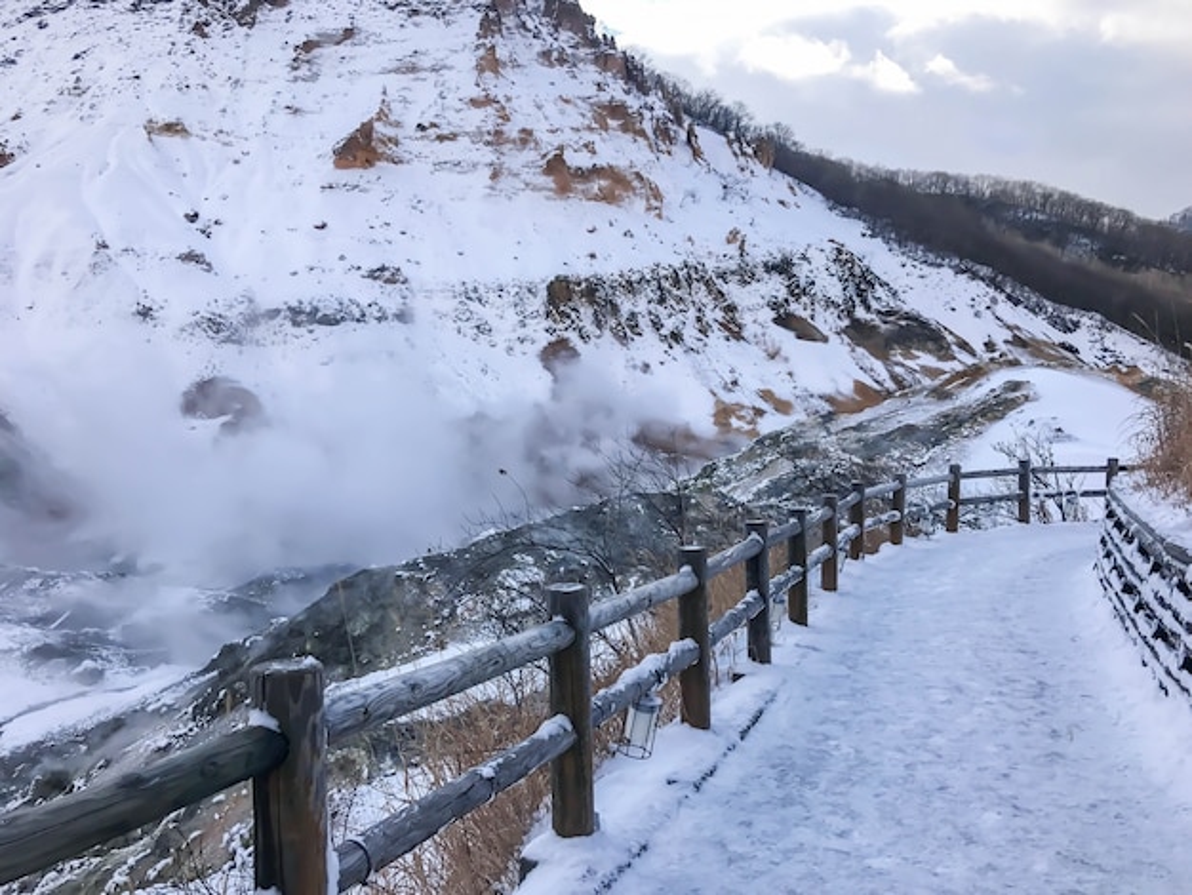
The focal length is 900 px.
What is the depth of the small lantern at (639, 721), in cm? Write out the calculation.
Endpoints: (649, 692), (633, 757)
True size: about 35.1 cm
Size in pixels = sqrt((649 - 633)^2 + (757 - 692)^2) = 67 px
Depth = focal length * true size / size in pixels = 900 * 35.1 / 67 = 471.5 cm
